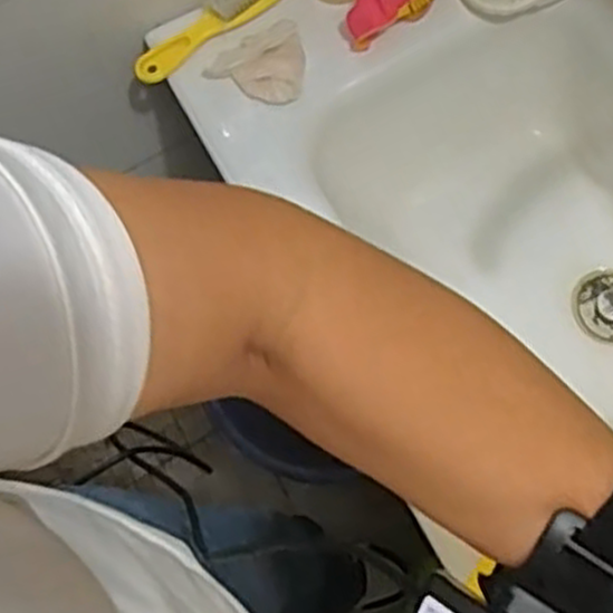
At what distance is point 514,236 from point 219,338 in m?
0.578

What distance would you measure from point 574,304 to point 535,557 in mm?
522

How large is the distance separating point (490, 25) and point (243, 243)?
54.5 cm

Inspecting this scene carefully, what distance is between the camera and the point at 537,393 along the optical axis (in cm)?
29.8

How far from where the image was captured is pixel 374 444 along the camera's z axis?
0.301 metres

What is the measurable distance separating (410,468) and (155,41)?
57.0 centimetres

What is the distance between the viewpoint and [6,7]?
0.682 meters

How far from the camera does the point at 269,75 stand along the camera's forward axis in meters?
0.723

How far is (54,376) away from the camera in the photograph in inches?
8.94

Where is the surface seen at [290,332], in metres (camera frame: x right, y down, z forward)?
(-0.005, 0.008, 0.283)

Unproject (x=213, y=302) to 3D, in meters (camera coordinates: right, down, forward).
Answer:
(-0.028, -0.002, 0.268)

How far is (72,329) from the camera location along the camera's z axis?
227mm

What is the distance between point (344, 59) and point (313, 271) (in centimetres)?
49.3

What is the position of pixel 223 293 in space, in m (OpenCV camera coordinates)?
(-0.025, -0.005, 0.271)

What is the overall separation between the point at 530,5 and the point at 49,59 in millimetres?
424

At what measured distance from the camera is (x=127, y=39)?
2.474 feet

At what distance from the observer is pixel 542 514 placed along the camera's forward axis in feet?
0.956

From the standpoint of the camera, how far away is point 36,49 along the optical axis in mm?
724
